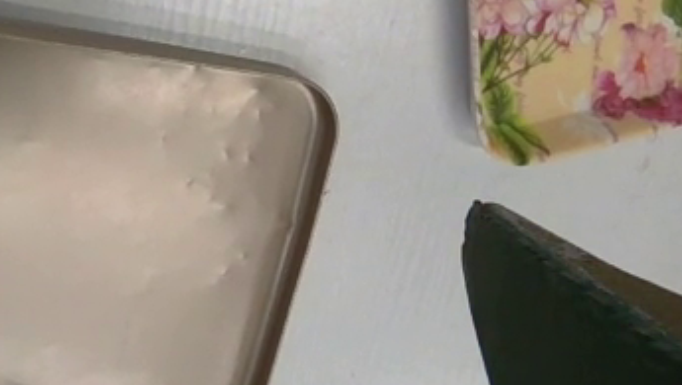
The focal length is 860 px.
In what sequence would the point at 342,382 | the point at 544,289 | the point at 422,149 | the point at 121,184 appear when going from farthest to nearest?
the point at 342,382 > the point at 422,149 > the point at 121,184 > the point at 544,289

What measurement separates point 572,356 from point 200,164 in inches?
8.35

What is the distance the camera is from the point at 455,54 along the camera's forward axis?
333 millimetres

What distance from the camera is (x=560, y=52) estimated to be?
34.9 cm

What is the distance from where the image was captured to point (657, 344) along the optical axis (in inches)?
3.56

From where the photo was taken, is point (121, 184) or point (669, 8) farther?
point (669, 8)

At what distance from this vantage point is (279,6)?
0.970 ft

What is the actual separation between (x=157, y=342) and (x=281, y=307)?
50mm

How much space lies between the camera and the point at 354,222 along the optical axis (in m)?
0.344

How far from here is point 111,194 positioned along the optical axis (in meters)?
0.294

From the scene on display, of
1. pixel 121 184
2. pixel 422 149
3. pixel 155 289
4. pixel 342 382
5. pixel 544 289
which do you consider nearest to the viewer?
pixel 544 289

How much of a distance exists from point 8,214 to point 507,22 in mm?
197

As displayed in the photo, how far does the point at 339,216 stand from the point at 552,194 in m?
0.099

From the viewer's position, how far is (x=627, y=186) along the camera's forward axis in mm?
397

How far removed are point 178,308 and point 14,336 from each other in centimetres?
6.1

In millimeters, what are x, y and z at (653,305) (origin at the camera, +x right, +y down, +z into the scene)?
(34, 12, 102)

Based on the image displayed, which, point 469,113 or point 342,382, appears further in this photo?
point 342,382

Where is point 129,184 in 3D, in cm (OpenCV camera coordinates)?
(-7.5, -0.3, 29.6)

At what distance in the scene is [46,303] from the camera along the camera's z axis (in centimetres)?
30.0

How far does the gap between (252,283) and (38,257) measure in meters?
0.082

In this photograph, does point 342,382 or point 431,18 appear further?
point 342,382

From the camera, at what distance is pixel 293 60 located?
1.005 ft

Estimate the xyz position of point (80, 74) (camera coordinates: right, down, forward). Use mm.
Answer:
(-86, -39, 273)
